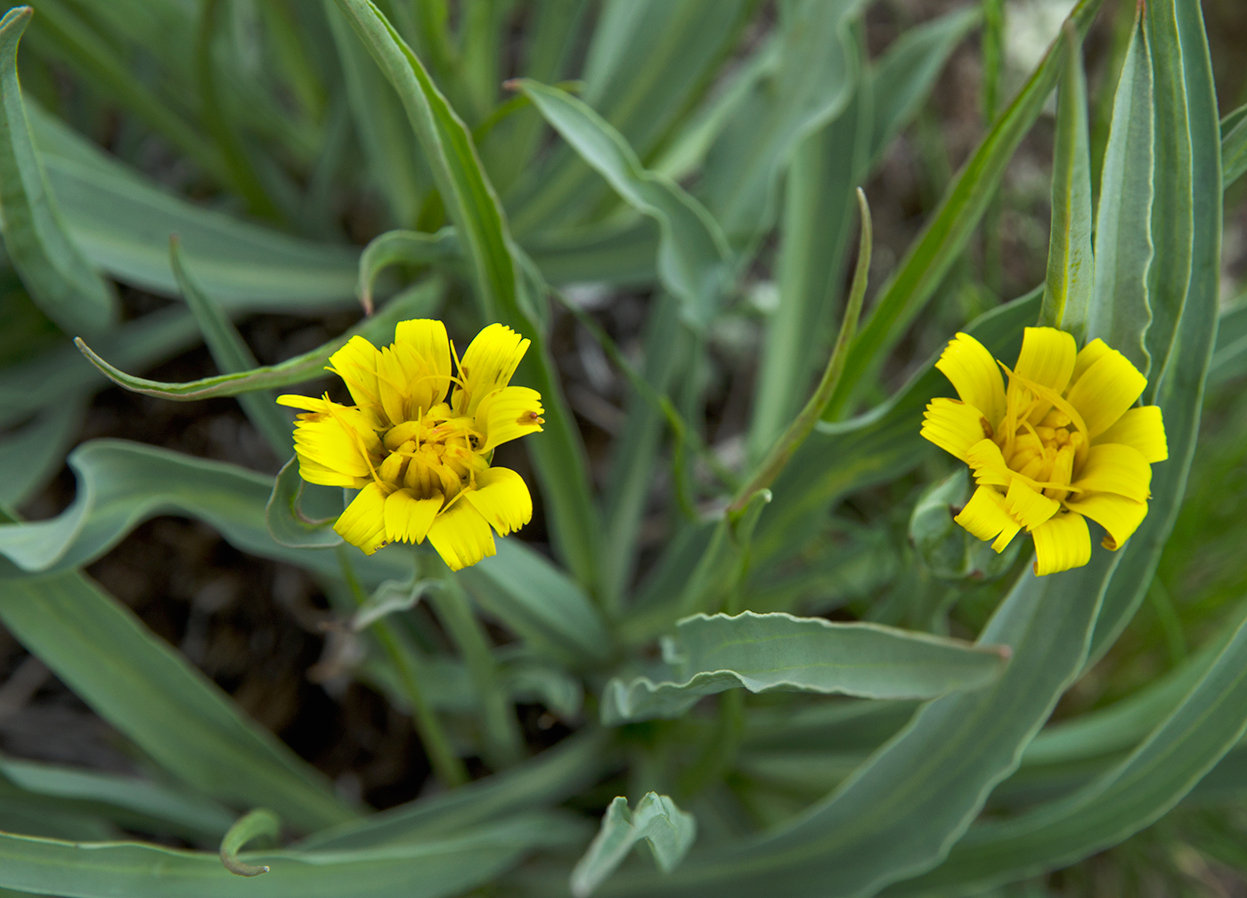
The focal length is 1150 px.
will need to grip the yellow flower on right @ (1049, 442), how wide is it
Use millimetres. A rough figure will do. 33
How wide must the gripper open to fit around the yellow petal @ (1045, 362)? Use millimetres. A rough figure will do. 8
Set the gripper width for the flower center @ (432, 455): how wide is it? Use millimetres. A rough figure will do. 15
